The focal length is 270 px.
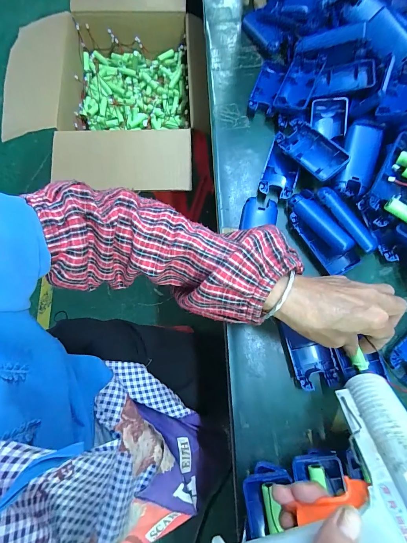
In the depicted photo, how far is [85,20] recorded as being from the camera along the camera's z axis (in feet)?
2.056

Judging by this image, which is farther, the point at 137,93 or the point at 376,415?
the point at 137,93

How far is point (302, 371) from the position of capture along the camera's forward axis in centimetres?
28.8

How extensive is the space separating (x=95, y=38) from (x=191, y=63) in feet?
0.905

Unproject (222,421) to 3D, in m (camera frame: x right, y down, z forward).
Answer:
(0.030, 0.238, 0.431)

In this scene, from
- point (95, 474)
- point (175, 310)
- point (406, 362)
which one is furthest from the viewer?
point (175, 310)

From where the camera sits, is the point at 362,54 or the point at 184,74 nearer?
the point at 362,54

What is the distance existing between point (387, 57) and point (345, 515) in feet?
1.552

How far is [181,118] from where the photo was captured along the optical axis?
2.127 ft

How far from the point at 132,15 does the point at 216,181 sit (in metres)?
0.546

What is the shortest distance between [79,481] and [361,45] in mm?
572

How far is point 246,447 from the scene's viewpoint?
0.273 metres

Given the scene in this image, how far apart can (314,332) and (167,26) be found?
732 millimetres

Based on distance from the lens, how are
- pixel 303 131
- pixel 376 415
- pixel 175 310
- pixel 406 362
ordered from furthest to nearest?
pixel 175 310
pixel 303 131
pixel 406 362
pixel 376 415

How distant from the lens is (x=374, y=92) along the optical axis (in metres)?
0.312

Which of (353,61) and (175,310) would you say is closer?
(353,61)

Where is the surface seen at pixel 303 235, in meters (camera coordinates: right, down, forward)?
(0.119, -0.043, 0.320)

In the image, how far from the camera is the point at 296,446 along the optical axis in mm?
277

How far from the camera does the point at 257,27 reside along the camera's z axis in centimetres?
39.3

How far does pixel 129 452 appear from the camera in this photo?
0.340 meters

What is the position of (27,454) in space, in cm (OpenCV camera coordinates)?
(-12.5, 13.1, 19.3)

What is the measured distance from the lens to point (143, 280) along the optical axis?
3.341ft

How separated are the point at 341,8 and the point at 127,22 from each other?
495 millimetres
